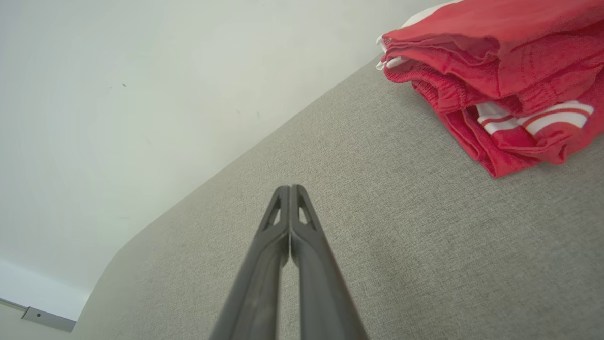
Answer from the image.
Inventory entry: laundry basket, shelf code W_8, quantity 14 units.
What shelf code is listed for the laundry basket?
The listed shelf code is W_8.

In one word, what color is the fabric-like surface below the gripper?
Gray

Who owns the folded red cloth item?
The photo can't tell me who owns it.

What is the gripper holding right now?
Nothing

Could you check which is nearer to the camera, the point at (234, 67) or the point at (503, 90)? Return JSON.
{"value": "point at (503, 90)"}

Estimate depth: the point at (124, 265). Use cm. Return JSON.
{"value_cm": 48.4}

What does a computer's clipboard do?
Temporarily stores copied or cut data

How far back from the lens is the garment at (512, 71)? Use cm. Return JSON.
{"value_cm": 14.5}

